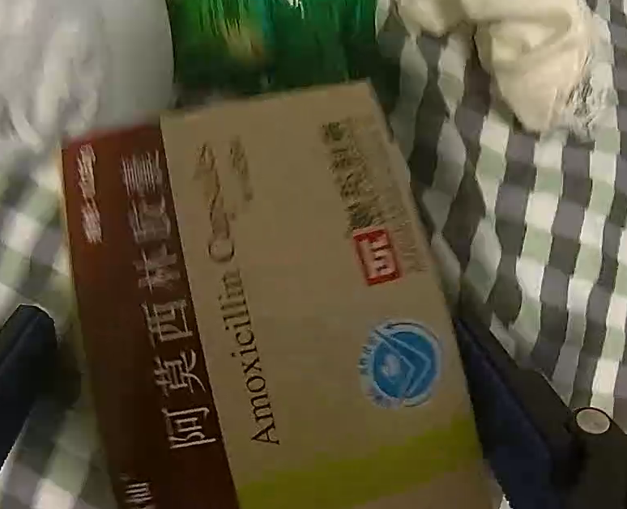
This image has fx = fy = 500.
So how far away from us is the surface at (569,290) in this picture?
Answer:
Around 0.128 m.
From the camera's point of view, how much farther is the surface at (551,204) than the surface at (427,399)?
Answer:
0.041 m farther.
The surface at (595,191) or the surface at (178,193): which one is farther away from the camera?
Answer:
The surface at (595,191), it's more distant.
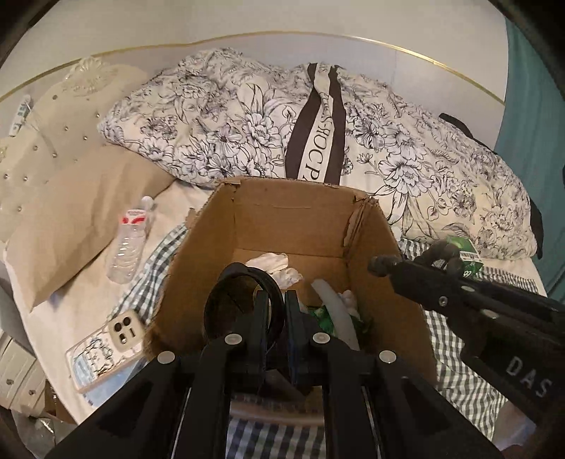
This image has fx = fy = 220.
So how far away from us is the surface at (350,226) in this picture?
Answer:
Around 0.322 m.
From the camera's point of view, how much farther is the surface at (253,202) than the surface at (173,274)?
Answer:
0.143 m farther.
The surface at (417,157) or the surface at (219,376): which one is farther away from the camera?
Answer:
The surface at (417,157), it's more distant.
